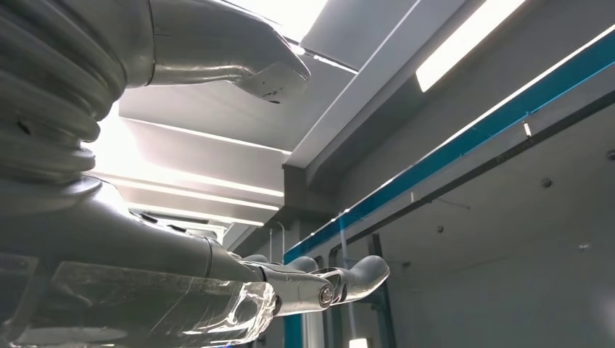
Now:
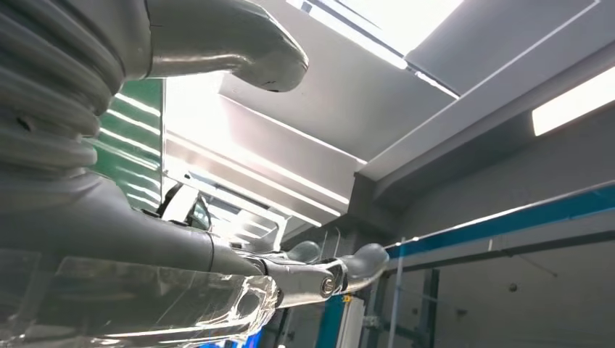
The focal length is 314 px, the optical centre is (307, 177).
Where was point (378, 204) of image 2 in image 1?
[312, 188]
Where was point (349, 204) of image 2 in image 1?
[285, 196]
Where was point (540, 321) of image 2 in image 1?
[466, 250]
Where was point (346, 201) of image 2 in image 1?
[281, 194]
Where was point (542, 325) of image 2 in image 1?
[468, 253]
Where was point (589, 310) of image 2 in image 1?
[497, 229]
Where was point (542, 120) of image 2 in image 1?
[425, 78]
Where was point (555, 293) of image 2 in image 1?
[472, 223]
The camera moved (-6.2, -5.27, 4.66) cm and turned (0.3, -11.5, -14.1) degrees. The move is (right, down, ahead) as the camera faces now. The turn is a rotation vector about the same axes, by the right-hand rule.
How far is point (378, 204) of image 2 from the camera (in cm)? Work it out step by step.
Match in image 1: (312, 188)
Lens distortion: small
Corrected for the turn = (312, 188) rotated by (-0.3, 11.5, 14.1) degrees = (372, 199)
Disparity in x = 372 - 378 = -6 px, too small to triangulate
Depth: about 392.1 cm
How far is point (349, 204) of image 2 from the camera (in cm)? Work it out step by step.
Match in image 1: (285, 196)
Lens distortion: small
Corrected for the turn = (285, 196) rotated by (-0.3, 11.5, 14.1) degrees = (343, 200)
Disparity in x = 343 - 349 = -6 px, too small to triangulate
Depth: about 373.6 cm
